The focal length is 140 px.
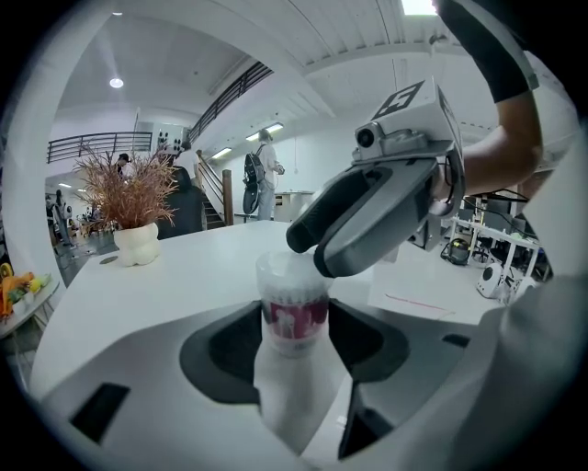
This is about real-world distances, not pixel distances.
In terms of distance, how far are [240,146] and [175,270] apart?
16.216ft

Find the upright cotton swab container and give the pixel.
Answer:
(294,317)

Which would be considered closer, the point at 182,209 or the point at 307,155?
the point at 182,209

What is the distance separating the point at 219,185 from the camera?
3.047 metres

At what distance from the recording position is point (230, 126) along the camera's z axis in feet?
9.059

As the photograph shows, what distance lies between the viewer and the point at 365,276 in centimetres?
24.3

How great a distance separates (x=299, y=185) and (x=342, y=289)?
3.175 metres

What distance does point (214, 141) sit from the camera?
3383mm

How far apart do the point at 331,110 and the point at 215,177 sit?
299.8 cm

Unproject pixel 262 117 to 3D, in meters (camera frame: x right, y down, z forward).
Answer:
(-0.738, -2.662, 2.544)

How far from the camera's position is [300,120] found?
8.846 ft

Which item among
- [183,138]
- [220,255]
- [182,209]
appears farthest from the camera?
[183,138]

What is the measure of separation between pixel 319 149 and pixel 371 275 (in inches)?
122.77

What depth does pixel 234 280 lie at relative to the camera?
0.720 feet

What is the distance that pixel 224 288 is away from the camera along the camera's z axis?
0.194 m

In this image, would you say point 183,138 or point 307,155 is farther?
point 183,138

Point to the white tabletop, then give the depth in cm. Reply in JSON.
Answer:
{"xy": [185, 277], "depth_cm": 20.4}

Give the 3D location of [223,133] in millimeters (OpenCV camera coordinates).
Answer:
(-1949, -2767, 3059)

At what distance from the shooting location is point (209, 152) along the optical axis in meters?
4.133
